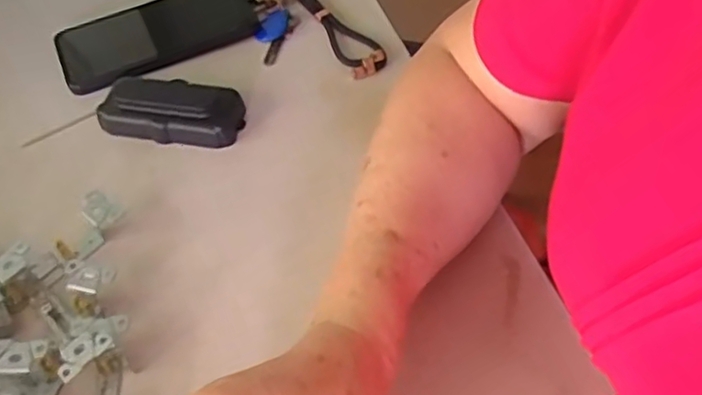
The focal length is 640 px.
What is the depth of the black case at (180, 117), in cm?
49.2
